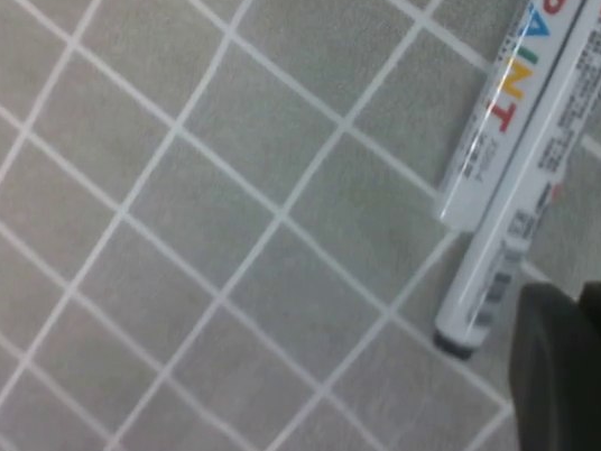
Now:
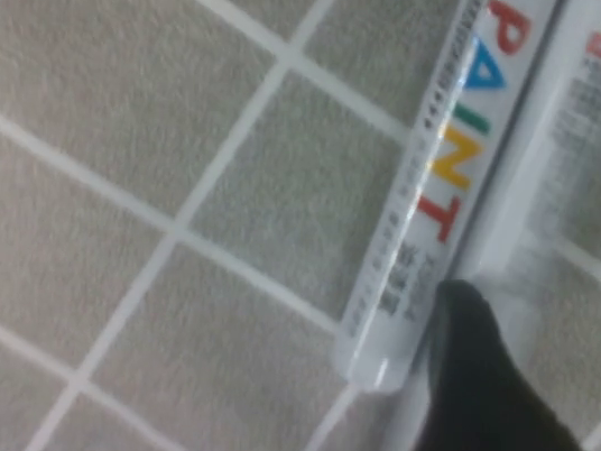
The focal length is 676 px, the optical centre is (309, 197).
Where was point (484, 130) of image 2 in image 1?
[534, 61]
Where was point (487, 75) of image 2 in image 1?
[537, 27]
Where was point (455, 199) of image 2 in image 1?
[512, 104]
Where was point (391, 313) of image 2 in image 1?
[467, 176]
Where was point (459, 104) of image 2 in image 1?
[520, 47]
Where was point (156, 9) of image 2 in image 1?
out of view
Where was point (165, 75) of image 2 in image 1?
[348, 30]
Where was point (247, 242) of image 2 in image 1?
[387, 136]
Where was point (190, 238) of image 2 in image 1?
[352, 130]
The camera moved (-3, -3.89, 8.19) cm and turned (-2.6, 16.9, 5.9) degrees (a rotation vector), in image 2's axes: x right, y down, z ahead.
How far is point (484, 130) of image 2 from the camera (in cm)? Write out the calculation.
Same point in image 1: (534, 61)
Lens distortion: small
Corrected for the turn = (534, 61) rotated by (2.6, -16.9, -5.9) degrees = (312, 24)
Parallax in x = 312 − 484 = -172 px
Pixels from centre = 312 − 309 = 3 px
Depth = (focal length × move right − pixels from centre × move ahead) / parallax = (676 × (-3) − 3 × 8.19) / (-172) = (-2028 − 24.57) / (-172) = -2052.57 / (-172) = 11.9 cm
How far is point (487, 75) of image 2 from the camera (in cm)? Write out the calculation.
Same point in image 1: (537, 27)
Lens distortion: small
Corrected for the turn = (537, 27) rotated by (2.6, -16.9, -5.9) degrees = (312, -9)
Parallax in x = 312 − 487 = -175 px
Pixels from centre = 312 − 309 = 3 px
Depth = (focal length × move right − pixels from centre × move ahead) / parallax = (676 × (-3) − 3 × 8.19) / (-175) = (-2028 − 24.57) / (-175) = -2052.57 / (-175) = 11.7 cm
